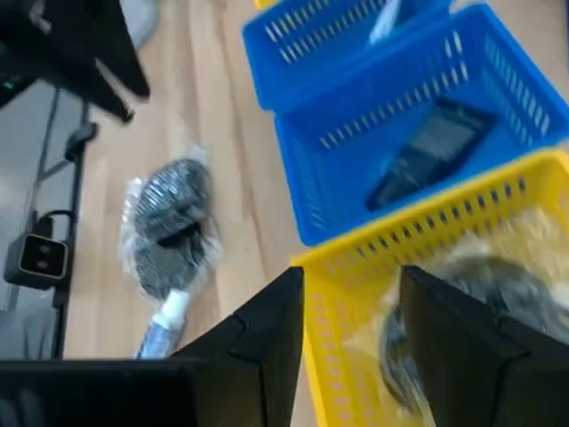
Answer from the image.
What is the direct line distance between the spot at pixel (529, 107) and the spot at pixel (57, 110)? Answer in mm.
3099 millimetres.
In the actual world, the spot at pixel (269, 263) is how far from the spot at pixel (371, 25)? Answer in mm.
231 millimetres.
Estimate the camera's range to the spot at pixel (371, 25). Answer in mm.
340 millimetres.
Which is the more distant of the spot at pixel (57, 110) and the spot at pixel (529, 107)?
The spot at pixel (57, 110).
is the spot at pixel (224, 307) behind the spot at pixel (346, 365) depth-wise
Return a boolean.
True
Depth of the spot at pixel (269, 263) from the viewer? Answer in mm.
298 millimetres.
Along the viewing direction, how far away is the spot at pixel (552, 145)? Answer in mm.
172 millimetres.
